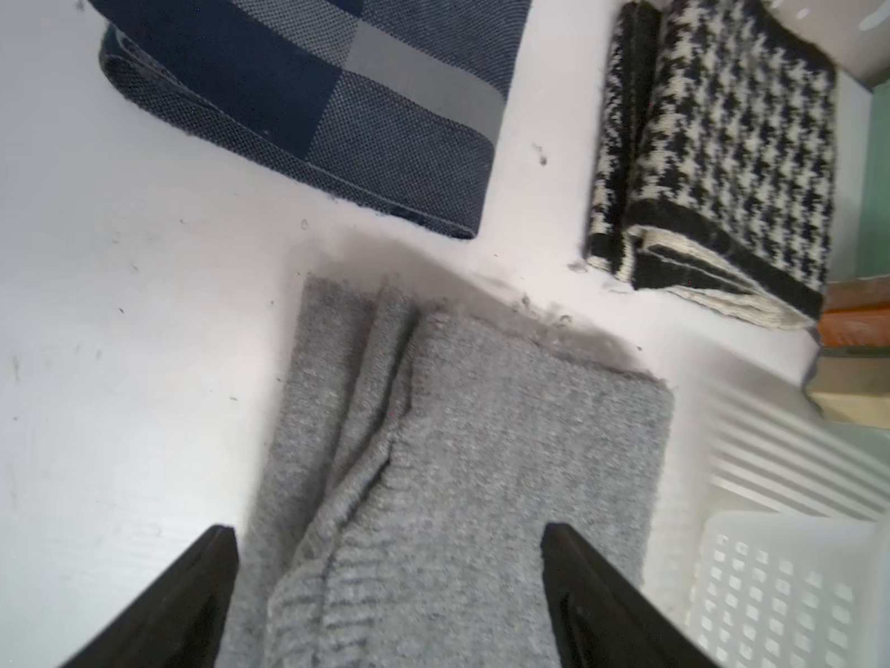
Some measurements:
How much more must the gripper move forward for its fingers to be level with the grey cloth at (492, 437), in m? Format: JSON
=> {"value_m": 0.085}
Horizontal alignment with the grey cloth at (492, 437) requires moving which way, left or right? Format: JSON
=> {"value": "right"}
